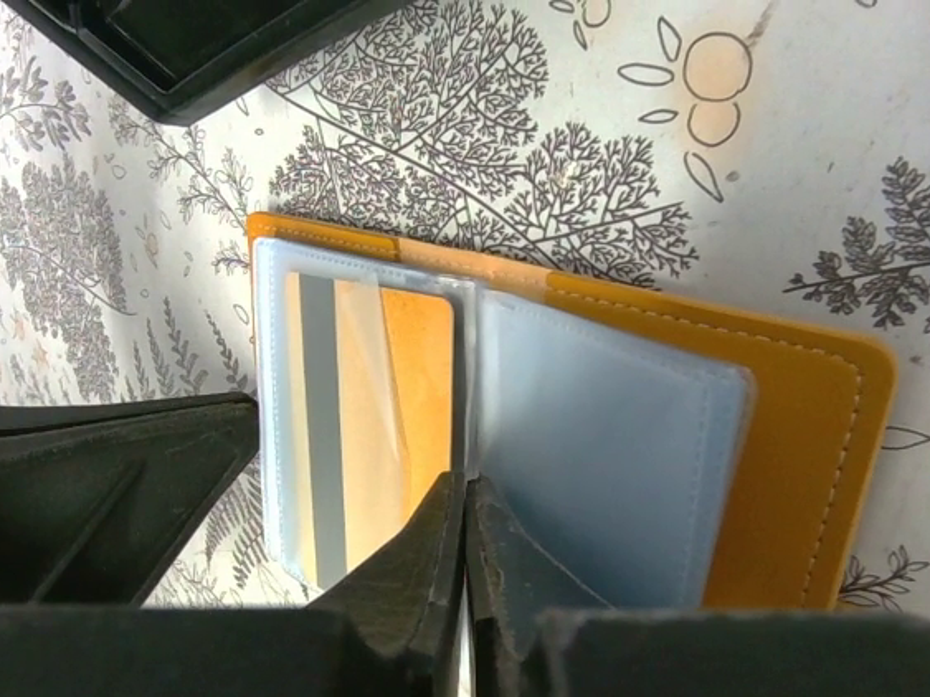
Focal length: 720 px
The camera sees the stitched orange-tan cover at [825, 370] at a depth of 102 millimetres.
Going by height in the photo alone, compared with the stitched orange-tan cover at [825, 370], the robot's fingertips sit lower.
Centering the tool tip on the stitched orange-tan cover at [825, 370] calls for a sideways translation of 52 millimetres to the right.
